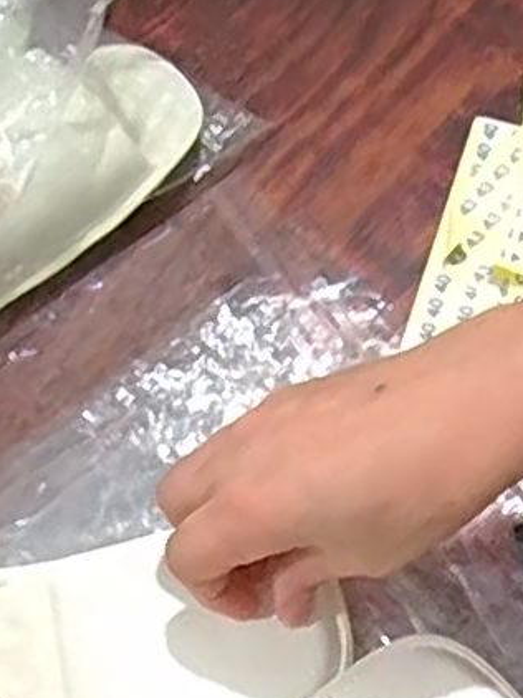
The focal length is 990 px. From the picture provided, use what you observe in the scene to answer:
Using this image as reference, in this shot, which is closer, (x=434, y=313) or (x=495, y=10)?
(x=434, y=313)

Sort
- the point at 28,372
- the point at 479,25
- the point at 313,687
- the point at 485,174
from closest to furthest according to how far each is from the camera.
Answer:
the point at 313,687 → the point at 28,372 → the point at 485,174 → the point at 479,25

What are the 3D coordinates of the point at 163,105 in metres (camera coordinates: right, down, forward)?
(-0.049, -0.122, 0.510)

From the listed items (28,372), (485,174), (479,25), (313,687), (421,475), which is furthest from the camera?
(479,25)

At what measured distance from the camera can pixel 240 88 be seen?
52.9cm

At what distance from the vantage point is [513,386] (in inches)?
11.17

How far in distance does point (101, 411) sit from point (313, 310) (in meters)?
0.10

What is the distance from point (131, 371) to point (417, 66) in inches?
9.05

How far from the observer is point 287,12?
0.55 m

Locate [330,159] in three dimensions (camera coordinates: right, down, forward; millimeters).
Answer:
(35, -94, 501)

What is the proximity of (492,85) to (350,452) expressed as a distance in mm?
293

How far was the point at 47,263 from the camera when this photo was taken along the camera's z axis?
1.487ft

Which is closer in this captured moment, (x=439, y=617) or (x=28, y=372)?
(x=439, y=617)

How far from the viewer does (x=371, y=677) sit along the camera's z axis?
0.35m

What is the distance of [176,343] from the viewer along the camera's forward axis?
0.44 metres

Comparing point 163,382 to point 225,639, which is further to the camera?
point 163,382

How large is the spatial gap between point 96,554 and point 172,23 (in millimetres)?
305

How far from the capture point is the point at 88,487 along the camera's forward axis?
407mm

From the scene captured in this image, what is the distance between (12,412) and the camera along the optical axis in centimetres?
42.2

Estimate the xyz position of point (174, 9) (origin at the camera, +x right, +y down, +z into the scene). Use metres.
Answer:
(-0.047, -0.185, 0.560)

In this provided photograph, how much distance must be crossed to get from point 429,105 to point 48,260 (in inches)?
8.21

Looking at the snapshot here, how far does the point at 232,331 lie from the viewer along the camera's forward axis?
0.44m

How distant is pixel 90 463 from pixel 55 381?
4.1cm
